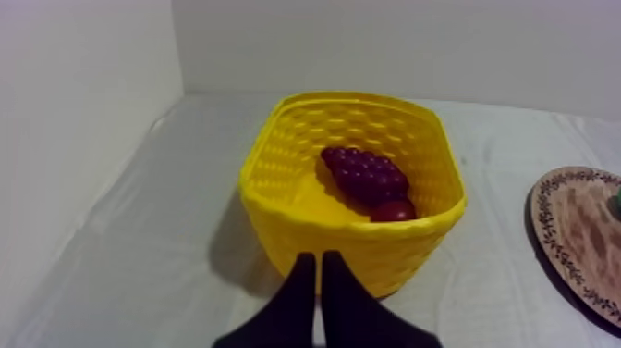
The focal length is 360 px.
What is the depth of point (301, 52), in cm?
63.1
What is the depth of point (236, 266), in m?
0.35
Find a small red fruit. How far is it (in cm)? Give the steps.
Pixel: (392, 211)
Edge pixels: (370, 212), (414, 210)
Size in the image = √((414 − 370)² + (212 − 210)²) = 44 px
Actual size ≈ 4.4 cm
Depth = focal length × actual size / size in the image = 360 × 4.4 / 44 = 36.0 cm
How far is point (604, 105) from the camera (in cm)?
56.4
